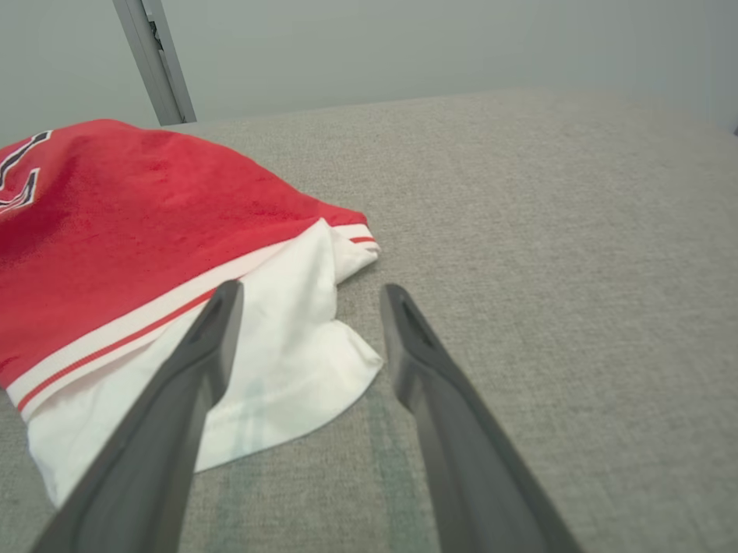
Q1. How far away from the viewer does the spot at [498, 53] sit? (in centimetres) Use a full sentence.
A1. The camera is separated from the spot at [498, 53] by 59.3 cm.

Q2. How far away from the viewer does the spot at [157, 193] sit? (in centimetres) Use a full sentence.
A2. The camera is separated from the spot at [157, 193] by 15.7 cm.

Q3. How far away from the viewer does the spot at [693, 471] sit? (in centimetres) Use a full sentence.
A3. The camera is separated from the spot at [693, 471] by 12.7 cm.

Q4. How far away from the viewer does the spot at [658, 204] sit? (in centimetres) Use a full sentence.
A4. The camera is separated from the spot at [658, 204] by 22.3 cm.

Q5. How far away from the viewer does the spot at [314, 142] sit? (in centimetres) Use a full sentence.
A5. The camera is separated from the spot at [314, 142] by 28.1 cm.

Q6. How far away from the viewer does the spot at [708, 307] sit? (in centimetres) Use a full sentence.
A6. The camera is separated from the spot at [708, 307] by 17.2 cm.

